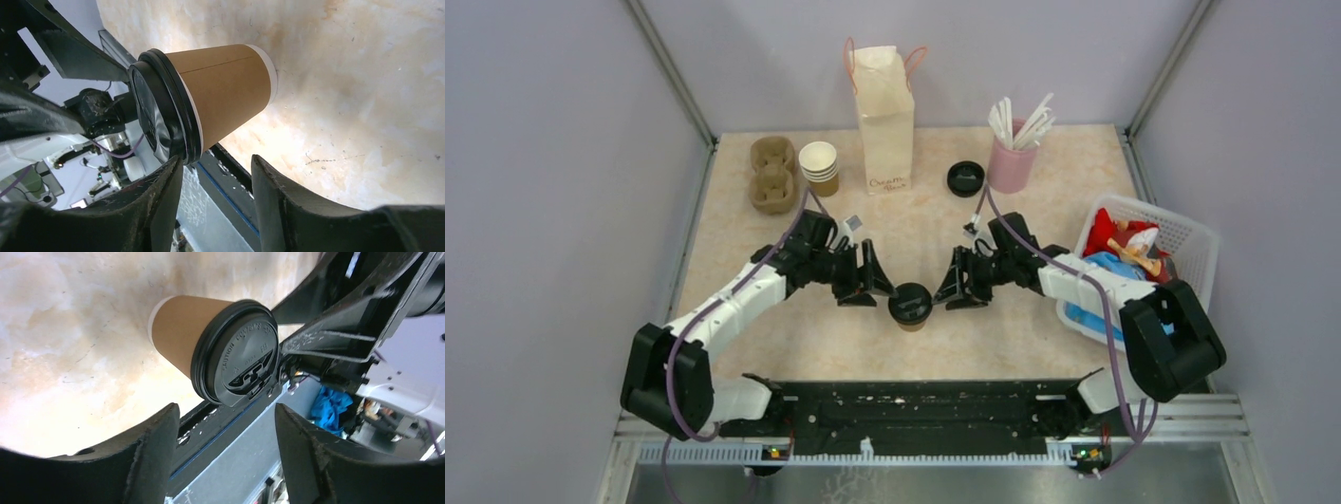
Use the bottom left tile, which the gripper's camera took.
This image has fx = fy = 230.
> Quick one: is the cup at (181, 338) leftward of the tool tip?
Yes
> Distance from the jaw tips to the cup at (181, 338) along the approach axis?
5.4 cm
